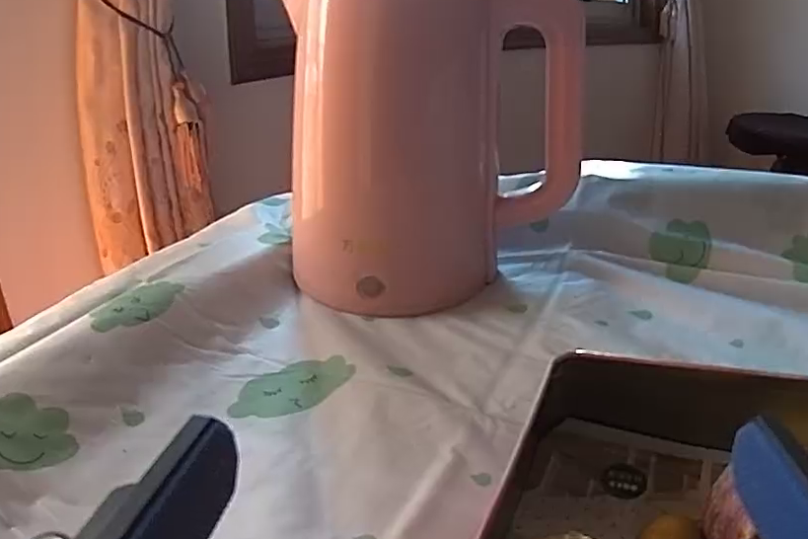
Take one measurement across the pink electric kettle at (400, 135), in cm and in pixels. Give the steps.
Physical span ≈ 18.5 cm
Edge pixels: (292, 140), (583, 129)
Apparent span = √((583 - 292)² + (140 - 129)²) = 291 px
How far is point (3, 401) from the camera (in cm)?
21.6
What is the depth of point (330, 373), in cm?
30.5
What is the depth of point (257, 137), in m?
1.044
